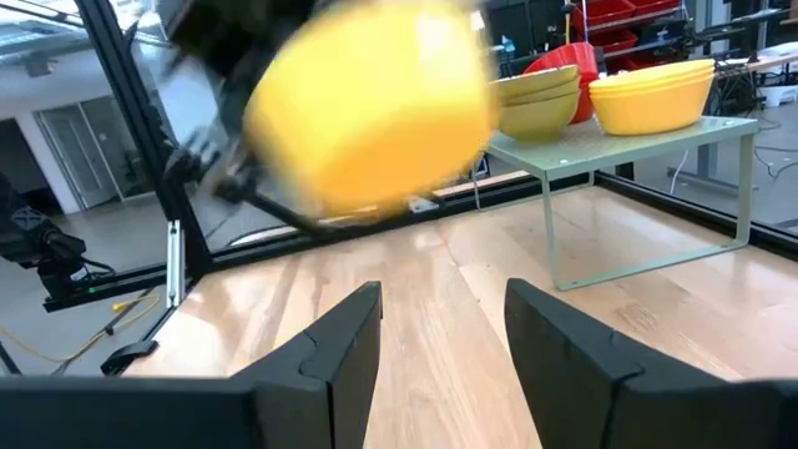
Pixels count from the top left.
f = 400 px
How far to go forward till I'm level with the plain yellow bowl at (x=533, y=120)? 15.5 in
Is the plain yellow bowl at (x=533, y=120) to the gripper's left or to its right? right
